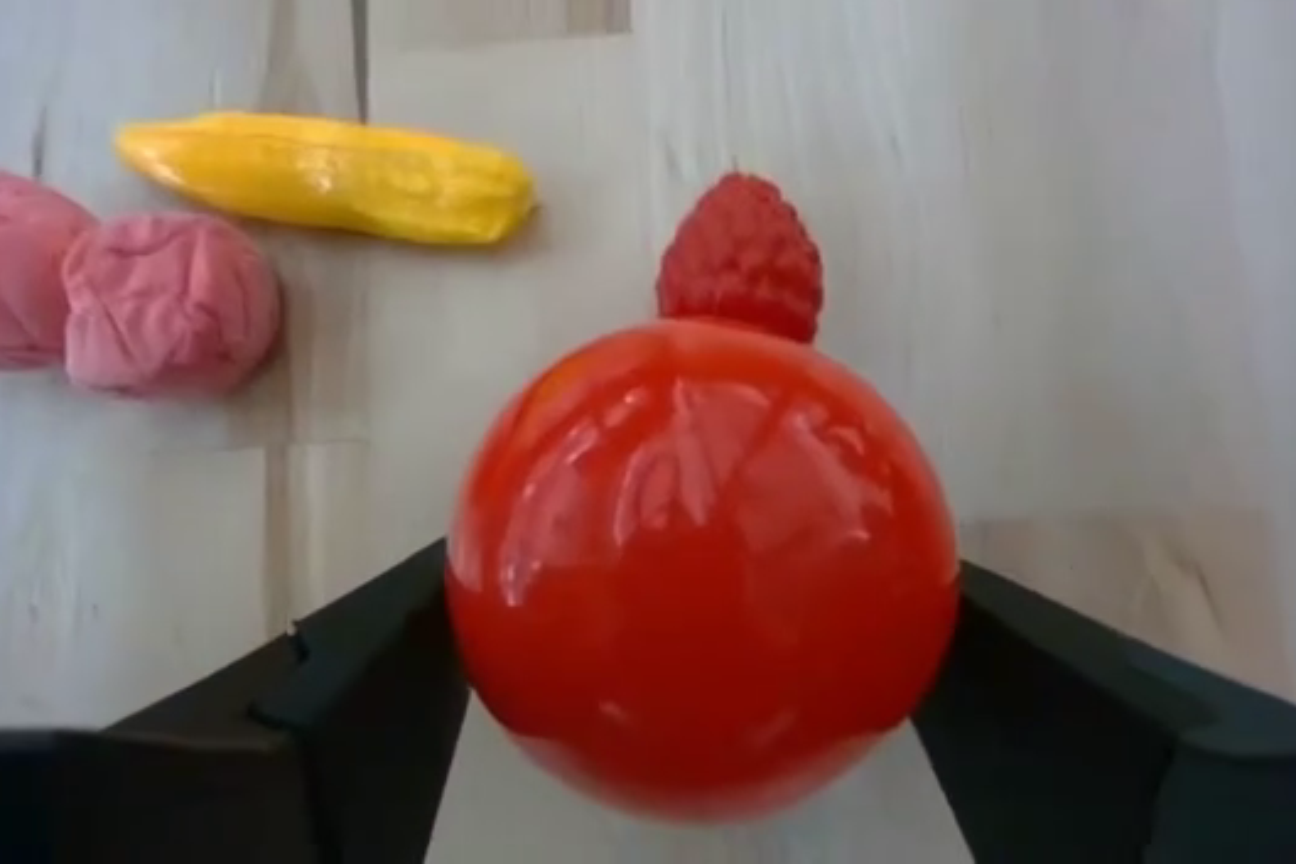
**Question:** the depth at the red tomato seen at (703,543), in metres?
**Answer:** 0.068 metres

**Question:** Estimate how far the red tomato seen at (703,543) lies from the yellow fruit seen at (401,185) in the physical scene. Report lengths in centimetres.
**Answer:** 7.7 centimetres

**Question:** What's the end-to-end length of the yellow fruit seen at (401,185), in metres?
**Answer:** 0.065 metres

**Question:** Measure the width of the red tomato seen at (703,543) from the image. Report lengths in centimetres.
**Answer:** 4.8 centimetres

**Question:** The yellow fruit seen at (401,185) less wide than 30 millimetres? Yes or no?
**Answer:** Yes

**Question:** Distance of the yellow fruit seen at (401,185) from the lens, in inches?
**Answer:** 4.6 inches

